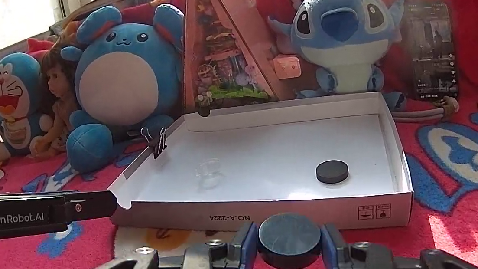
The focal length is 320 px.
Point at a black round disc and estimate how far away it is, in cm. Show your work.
Location: (290, 238)
Opposite edges: (258, 241), (320, 241)
Apparent size = 320 - 258 = 62 px
Actual size ≈ 2.4 cm
Depth = focal length * actual size / apparent size = 320 * 2.4 / 62 = 12.4 cm
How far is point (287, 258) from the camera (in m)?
0.118
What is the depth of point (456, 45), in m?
0.449
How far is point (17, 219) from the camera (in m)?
0.117
